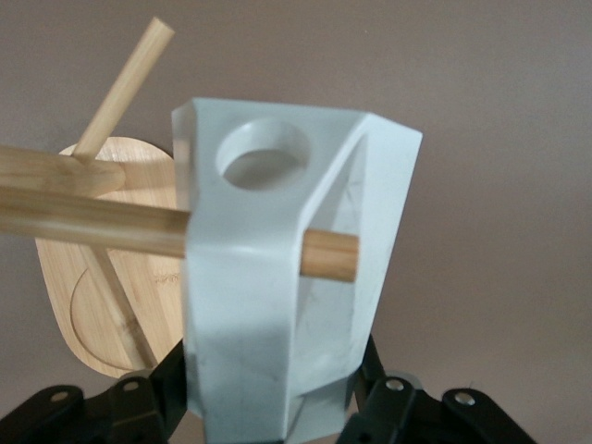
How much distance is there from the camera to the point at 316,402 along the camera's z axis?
0.12 m

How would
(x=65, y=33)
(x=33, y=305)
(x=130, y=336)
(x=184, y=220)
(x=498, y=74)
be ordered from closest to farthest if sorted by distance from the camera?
(x=184, y=220), (x=130, y=336), (x=65, y=33), (x=33, y=305), (x=498, y=74)

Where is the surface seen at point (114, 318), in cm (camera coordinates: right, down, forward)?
(-8.5, 4.3, 16.4)

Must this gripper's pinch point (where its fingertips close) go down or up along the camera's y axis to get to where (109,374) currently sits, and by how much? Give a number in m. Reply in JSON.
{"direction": "down", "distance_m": 0.070}

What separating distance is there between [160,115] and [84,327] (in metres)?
0.19

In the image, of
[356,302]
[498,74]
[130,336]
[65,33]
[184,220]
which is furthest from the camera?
[498,74]

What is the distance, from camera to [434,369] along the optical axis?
0.45 m

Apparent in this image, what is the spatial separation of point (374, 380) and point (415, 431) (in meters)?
0.02

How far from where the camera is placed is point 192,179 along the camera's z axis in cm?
8.9

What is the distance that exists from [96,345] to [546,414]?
61.1cm

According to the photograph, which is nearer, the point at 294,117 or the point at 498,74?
the point at 294,117

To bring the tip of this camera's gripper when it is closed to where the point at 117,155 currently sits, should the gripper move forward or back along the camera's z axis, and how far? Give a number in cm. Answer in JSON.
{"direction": "forward", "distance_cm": 12.7}

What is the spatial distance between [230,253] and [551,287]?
55.6 centimetres

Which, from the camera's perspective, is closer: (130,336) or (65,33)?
(130,336)

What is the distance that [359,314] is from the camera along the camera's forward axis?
117 millimetres

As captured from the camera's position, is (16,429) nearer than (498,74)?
Yes

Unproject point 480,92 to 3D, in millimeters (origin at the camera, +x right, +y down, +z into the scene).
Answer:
(208, -153, 407)

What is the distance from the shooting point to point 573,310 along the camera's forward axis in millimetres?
512

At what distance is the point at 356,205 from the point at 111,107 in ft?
0.42

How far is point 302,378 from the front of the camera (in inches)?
4.61

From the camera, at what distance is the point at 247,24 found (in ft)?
1.04

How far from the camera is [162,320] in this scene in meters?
0.32

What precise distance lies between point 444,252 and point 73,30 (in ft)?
1.38

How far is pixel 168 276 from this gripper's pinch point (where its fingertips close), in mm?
187

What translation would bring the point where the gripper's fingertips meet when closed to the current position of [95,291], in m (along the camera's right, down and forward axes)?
(-0.162, -0.006, 0.138)

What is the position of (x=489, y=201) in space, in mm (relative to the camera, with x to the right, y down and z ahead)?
(232, -30, 434)

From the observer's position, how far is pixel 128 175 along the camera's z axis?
295 mm
